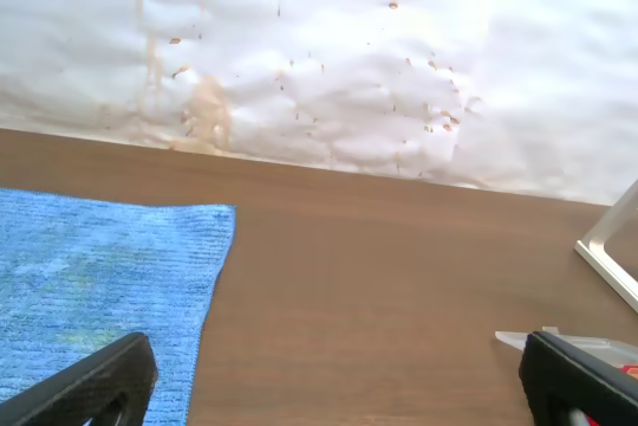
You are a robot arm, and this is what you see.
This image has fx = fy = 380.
Input: Is the blue cloth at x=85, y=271 at a distance of less than 0.8 m from the tips of the gripper fingers? Yes or no?
Output: Yes.
